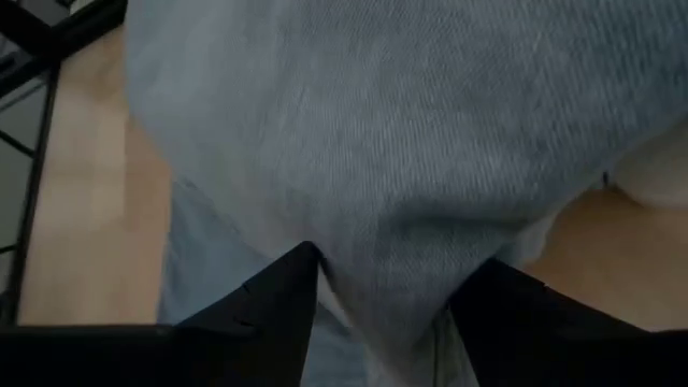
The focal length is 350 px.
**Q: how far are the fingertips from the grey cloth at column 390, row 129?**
4.2cm

